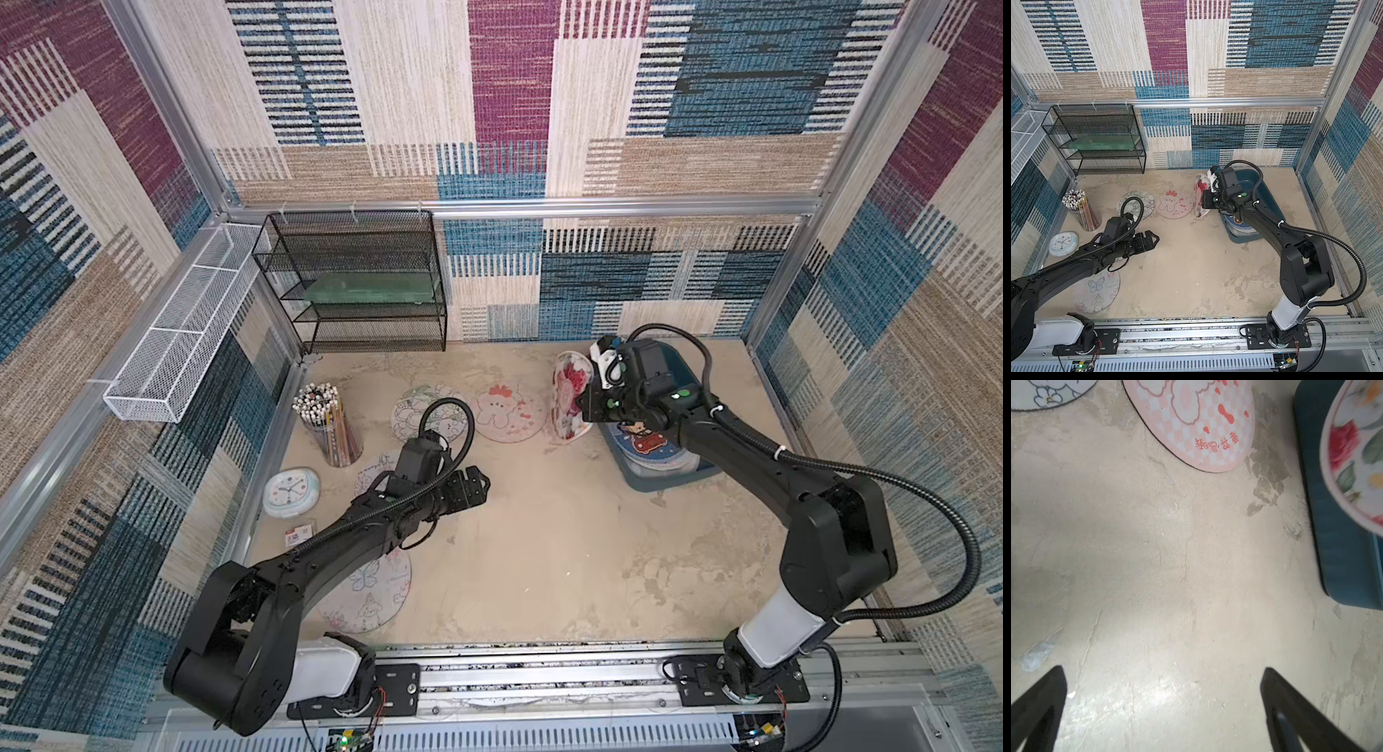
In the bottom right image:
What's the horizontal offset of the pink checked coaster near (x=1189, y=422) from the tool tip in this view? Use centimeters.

2.0 cm to the right.

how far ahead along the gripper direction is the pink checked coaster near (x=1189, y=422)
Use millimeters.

Approximately 171 mm.

